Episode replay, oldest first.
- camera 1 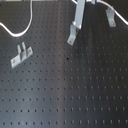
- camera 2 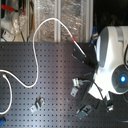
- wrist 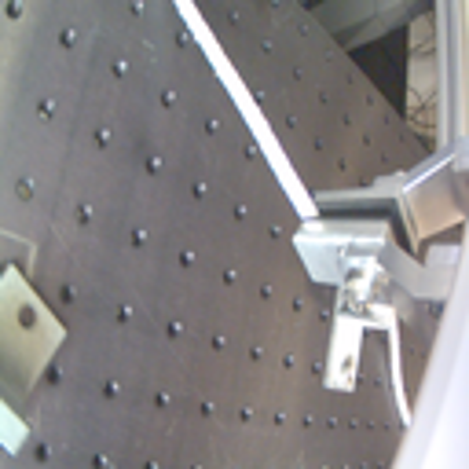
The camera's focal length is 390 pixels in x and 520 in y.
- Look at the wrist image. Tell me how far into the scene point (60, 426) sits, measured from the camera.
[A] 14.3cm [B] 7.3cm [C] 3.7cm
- A
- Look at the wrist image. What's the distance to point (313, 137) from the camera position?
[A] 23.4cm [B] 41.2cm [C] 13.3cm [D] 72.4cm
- A
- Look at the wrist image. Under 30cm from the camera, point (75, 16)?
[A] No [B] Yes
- B
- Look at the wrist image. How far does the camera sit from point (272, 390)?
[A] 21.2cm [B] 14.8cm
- A
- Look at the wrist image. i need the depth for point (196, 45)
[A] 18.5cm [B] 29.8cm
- A
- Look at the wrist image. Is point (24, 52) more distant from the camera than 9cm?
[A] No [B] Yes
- B
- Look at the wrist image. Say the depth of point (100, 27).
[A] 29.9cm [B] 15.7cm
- B
